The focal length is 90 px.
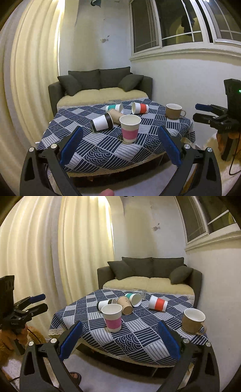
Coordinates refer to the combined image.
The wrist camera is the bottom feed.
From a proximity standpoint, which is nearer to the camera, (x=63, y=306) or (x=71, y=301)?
(x=63, y=306)

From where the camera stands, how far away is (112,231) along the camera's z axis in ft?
5.17

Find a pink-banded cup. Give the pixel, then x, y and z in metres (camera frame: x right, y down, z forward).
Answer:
(112,317), at (-0.023, 0.071, 0.296)

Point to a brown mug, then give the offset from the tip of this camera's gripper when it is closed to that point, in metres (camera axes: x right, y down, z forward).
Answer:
(192, 320), offset (0.246, 0.046, 0.102)

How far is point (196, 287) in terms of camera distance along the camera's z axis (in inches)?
29.44

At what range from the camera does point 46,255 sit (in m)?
0.64

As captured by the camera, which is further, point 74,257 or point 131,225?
point 131,225

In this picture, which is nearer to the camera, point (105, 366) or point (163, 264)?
point (105, 366)

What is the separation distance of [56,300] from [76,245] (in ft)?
2.49

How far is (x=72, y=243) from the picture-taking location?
3.052 ft

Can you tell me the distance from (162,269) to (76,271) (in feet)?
4.08

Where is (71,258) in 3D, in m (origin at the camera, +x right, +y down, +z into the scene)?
(-0.611, -0.479, 0.982)

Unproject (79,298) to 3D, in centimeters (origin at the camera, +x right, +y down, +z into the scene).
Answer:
(-56.2, 2.9, 121.0)

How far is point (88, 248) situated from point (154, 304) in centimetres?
127.3

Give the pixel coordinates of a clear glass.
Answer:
(139, 292)

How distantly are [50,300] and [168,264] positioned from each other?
5.308 ft

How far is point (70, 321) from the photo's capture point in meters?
0.40

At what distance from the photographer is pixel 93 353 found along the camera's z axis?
62.5cm

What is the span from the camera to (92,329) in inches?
13.58

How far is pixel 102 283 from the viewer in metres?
1.24
